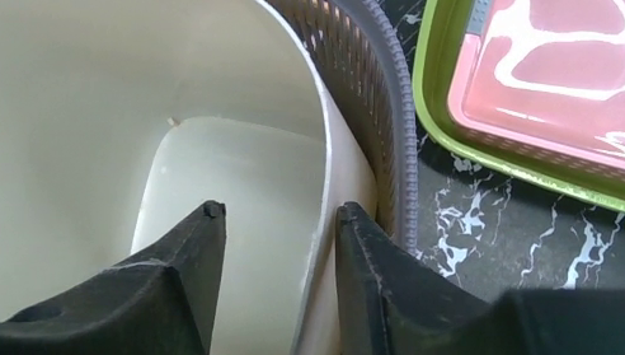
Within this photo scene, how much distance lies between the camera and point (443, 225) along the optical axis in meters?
0.51

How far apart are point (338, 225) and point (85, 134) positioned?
0.22 m

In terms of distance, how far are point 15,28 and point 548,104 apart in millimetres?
405

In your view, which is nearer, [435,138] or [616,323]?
[616,323]

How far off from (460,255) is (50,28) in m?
0.39

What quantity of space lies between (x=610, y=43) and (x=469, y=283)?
236 millimetres

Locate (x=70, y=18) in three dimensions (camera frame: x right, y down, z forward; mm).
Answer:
(-98, -64, 218)

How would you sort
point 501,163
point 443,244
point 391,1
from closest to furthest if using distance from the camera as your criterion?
point 501,163
point 443,244
point 391,1

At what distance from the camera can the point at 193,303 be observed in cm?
10.6

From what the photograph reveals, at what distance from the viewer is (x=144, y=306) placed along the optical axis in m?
0.08

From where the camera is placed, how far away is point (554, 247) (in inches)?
19.31

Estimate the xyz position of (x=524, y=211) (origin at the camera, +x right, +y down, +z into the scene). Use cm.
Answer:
(19.0, 3.0, 49.9)

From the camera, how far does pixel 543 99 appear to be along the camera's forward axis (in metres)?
0.47

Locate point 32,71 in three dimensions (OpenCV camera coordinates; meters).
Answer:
(-0.127, -0.048, 0.245)

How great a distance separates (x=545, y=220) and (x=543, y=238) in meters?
0.02

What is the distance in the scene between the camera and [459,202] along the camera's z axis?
1.667 ft

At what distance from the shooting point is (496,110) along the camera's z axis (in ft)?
1.55

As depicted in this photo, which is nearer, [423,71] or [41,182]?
[41,182]

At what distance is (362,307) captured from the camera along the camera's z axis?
0.09 metres

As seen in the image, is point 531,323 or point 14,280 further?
point 14,280

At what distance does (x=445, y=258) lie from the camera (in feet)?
1.65

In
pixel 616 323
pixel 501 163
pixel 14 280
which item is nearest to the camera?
pixel 616 323

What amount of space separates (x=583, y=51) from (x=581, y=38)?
1.1cm
